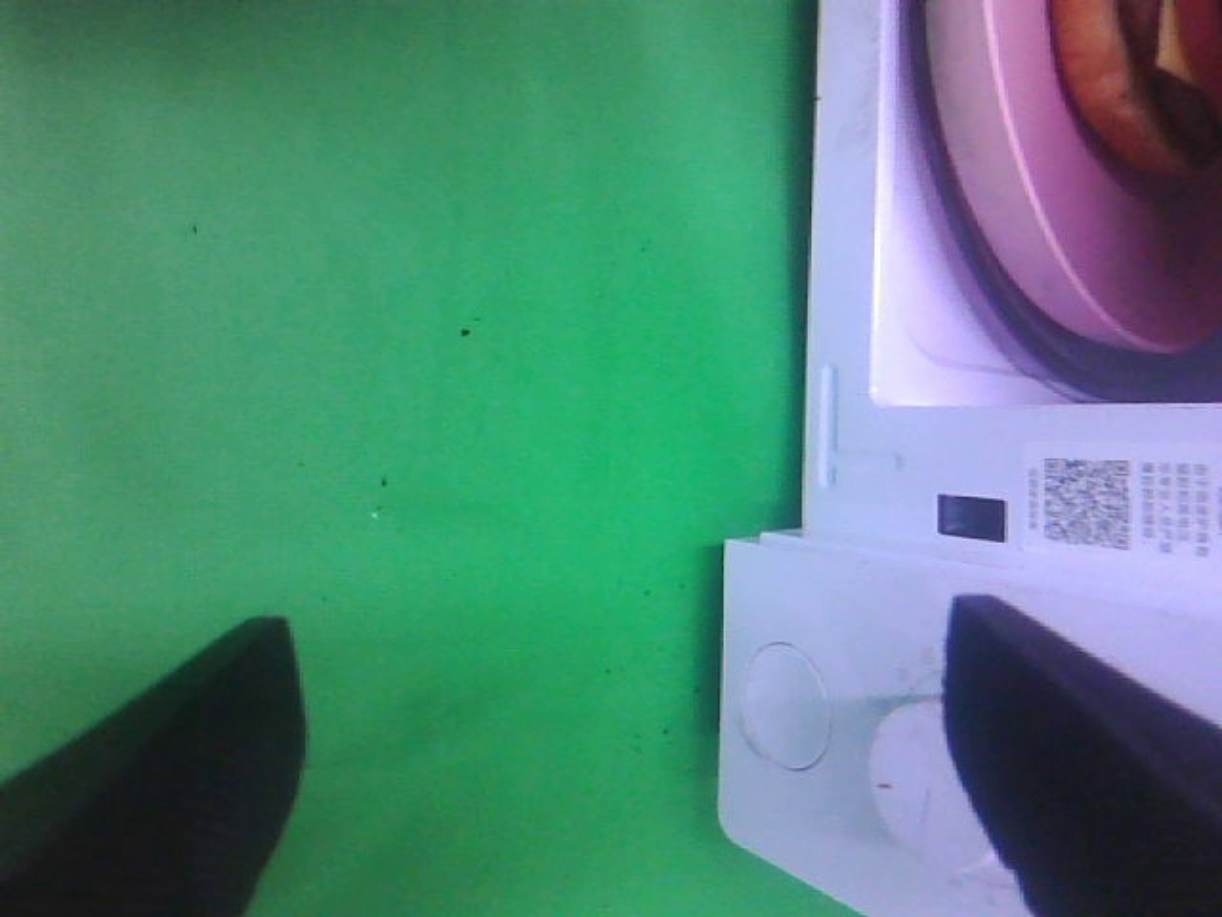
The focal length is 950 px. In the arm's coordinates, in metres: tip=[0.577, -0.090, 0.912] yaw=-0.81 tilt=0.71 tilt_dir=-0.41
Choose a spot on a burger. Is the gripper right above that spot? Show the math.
Burger: pixel (1138, 62)
Going straight down, the gripper lands at: (234, 503)
Gap right in the picture ≈ 0.281 m
Gap up in the picture ≈ 0.133 m
Picture right, in the arm's axes = (cos(yaw), sin(yaw)) = (cos(-0.81), sin(-0.81)) = (0.689, -0.724)
Picture up, in the arm's axes = (-sin(yaw), cos(yaw)) = (0.724, 0.689)
Move = gap right × picture right + gap up × picture up = 0.281 × (0.689, -0.724) + 0.133 × (0.724, 0.689) = (0.290, -0.112) m
Target = tip + move = (0.577, -0.090) + (0.290, -0.112) = (0.867, -0.202) m
Distance to move = √(0.290² + (-0.112)²) = 0.311 m
Lined up (within 0.02 m)? 0.311 ≥ 0.02, so no
